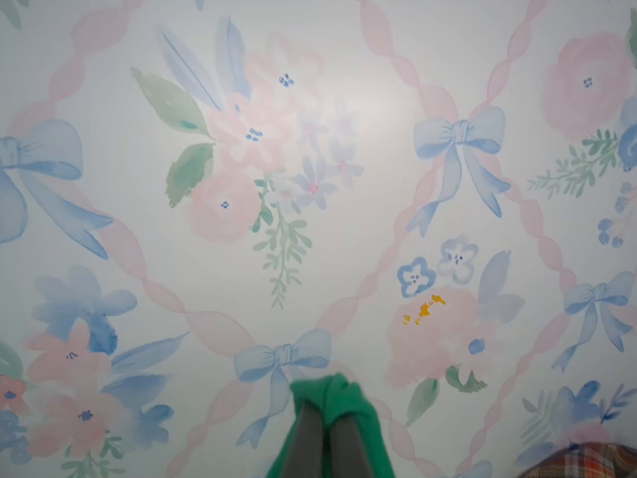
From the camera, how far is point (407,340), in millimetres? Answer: 475
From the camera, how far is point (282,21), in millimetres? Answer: 357
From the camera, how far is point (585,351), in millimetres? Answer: 540
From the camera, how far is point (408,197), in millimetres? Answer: 429
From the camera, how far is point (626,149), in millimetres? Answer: 472
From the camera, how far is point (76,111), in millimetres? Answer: 337
